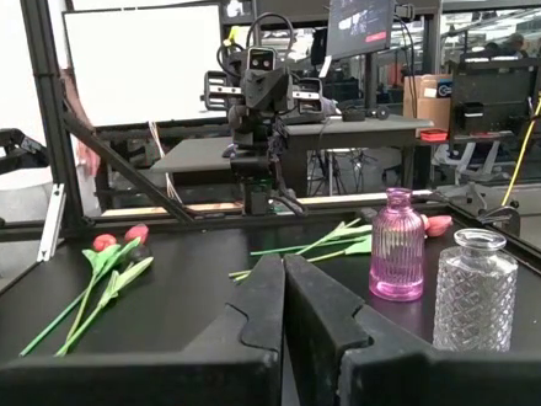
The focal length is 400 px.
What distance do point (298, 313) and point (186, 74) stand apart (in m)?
3.340

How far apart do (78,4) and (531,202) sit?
3965 mm

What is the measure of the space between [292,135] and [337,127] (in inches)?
5.27

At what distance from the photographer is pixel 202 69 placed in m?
3.188

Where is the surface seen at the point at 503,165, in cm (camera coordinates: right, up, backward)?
(179.8, 29.0, -316.4)

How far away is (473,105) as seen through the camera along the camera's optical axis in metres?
2.196

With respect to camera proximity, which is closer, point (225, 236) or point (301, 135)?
point (225, 236)

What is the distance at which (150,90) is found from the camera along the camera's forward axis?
3.170 m

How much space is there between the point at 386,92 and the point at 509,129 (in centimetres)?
105.5

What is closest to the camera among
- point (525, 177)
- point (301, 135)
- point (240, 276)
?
point (240, 276)

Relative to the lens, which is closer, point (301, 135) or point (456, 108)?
point (301, 135)

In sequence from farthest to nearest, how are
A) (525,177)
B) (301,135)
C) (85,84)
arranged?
(525,177), (85,84), (301,135)

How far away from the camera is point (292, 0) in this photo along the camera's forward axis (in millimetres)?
3283

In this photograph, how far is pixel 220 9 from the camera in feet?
10.434

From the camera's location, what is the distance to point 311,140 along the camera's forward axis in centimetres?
105.5

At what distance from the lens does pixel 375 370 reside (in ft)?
0.161

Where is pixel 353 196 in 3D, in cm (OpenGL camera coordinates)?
(17.6, 1.4, -86.4)

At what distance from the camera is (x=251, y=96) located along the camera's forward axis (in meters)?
0.554

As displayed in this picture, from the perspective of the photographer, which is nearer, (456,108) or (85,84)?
(456,108)

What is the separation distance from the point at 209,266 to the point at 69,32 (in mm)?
3149

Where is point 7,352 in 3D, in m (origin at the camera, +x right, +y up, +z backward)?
(-0.276, -0.157, -0.403)

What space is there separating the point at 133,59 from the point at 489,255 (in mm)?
3282

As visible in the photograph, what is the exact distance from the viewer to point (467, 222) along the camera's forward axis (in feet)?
2.314
